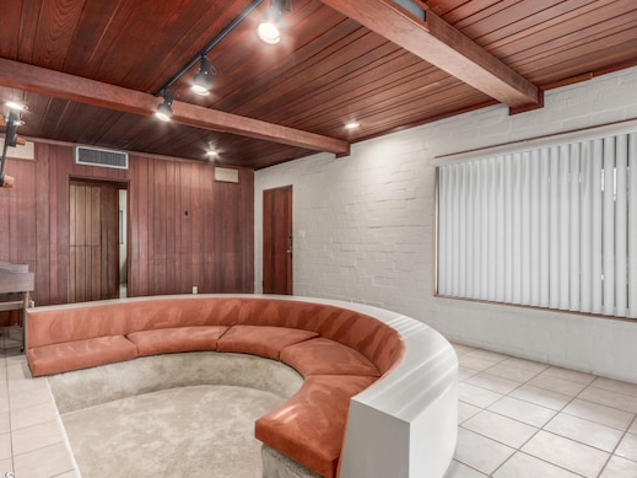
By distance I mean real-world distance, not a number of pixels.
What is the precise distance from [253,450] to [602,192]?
3.44m

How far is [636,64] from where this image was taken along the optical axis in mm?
2867

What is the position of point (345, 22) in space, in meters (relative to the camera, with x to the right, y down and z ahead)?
(0.18, -1.42, 2.36)

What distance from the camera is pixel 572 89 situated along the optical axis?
324cm

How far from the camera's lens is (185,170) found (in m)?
6.37

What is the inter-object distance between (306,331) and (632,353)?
108 inches

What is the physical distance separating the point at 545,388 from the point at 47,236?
20.4 feet

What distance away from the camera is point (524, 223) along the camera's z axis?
11.8 ft

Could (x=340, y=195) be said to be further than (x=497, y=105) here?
Yes

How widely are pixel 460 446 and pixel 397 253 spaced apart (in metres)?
2.74

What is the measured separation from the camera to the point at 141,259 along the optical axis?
19.3ft

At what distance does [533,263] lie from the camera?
11.6ft

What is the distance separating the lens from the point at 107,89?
3258 mm

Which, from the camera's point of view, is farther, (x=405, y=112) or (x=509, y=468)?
(x=405, y=112)

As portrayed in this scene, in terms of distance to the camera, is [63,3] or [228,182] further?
[228,182]

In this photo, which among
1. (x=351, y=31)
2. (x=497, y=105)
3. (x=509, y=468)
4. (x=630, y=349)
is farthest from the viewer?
(x=497, y=105)

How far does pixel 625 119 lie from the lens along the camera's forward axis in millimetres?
2951

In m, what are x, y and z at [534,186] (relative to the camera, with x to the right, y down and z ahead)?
(2.11, -0.51, 3.50)

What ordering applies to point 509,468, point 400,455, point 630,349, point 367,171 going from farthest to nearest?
1. point 367,171
2. point 630,349
3. point 509,468
4. point 400,455

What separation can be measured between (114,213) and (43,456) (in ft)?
19.7

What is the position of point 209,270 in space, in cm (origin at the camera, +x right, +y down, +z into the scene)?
(-202, 59, 667)

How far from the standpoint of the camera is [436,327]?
4.26 m

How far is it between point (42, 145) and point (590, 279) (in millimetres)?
6783
